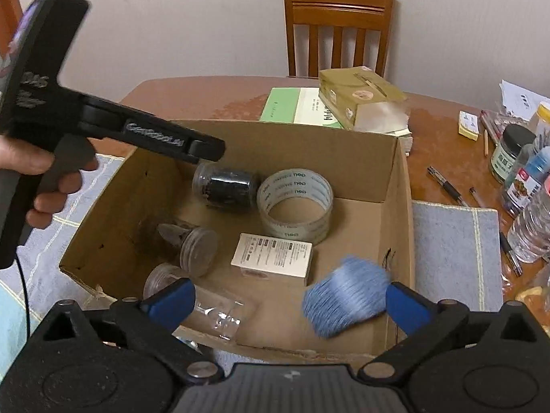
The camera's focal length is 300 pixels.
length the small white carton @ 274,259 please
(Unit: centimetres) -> That's around 8 cm.
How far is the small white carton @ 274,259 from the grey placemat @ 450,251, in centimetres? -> I get 21 cm.
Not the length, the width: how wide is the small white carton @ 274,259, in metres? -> Looks like 0.04 m.
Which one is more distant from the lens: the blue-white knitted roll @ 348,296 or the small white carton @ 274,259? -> Farther: the small white carton
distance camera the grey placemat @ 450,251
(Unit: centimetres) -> Estimated at 32 cm.
